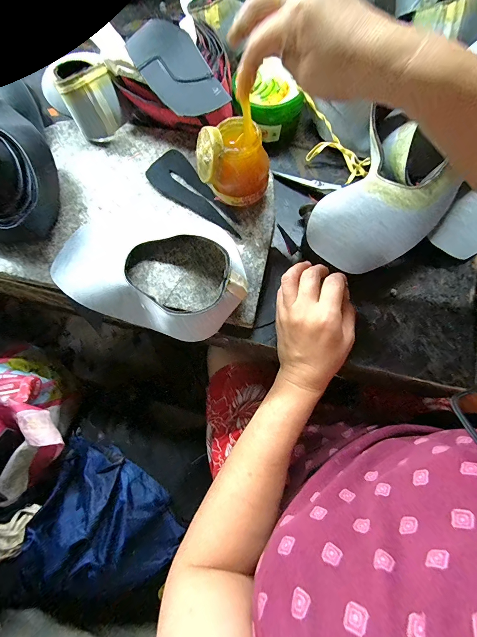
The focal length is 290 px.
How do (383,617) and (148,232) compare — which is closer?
(383,617)

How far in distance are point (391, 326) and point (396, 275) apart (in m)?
0.06

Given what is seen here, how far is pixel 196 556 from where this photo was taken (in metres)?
0.27

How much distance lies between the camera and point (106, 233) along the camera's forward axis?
379 millimetres

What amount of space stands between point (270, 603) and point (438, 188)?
39.1cm

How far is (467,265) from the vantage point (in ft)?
1.20

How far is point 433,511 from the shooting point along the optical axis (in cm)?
20.9

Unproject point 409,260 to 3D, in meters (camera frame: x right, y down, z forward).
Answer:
(0.214, -0.072, 0.367)

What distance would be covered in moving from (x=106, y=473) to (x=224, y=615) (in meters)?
0.27

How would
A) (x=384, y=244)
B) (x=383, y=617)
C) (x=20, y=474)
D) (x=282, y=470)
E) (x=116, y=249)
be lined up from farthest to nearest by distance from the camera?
1. (x=20, y=474)
2. (x=116, y=249)
3. (x=384, y=244)
4. (x=282, y=470)
5. (x=383, y=617)

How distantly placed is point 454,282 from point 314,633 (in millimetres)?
371

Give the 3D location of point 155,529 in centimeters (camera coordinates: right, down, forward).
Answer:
(-11.6, 29.6, 41.3)

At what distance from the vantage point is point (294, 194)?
1.378ft

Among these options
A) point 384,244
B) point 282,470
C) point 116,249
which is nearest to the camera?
point 282,470

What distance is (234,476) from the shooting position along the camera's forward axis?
0.963 ft

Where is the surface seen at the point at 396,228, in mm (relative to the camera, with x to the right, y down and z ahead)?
(175, -99, 324)

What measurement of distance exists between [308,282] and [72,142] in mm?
417

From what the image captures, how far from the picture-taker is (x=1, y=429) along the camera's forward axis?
0.42 meters

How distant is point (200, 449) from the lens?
1.780ft

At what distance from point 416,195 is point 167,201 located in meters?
0.30

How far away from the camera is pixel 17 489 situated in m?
0.43

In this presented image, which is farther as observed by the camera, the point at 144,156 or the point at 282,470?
the point at 144,156
